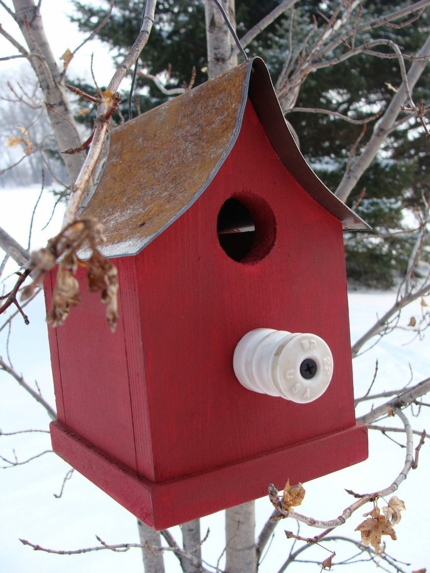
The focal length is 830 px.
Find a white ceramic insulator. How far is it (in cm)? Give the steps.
Pixel: (283, 363)
Opposite edges: (234, 355), (332, 373)
Size in the image = √((332 - 234)² + (373 - 355)²) = 100 px
Actual size ≈ 5.1 cm
Depth = focal length × actual size / size in the image = 830 × 5.1 / 100 = 42.3 cm
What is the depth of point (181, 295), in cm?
42.3
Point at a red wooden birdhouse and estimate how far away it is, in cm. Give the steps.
Pixel: (207, 309)
Opposite edges: (189, 519), (234, 68)
Size in the image = √((234 - 189)² + (519 - 68)²) = 453 px
Actual size ≈ 24.5 cm
Depth = focal length × actual size / size in the image = 830 × 24.5 / 453 = 44.9 cm
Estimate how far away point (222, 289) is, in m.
0.438
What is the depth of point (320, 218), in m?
0.482
